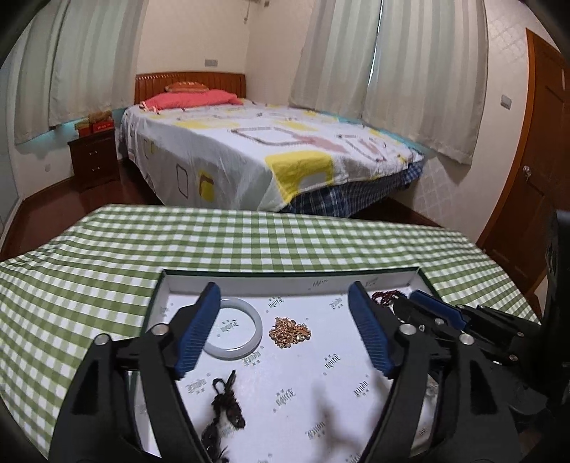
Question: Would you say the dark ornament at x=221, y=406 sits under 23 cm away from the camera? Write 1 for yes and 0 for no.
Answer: 1

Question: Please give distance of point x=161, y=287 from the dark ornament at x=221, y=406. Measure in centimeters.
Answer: 13.0 cm

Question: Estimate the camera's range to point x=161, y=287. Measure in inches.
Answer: 7.7 in

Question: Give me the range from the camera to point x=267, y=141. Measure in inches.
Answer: 21.8 in

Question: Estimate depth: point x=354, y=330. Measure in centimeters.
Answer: 21.4 cm

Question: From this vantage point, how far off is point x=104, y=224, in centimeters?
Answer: 31.8 cm

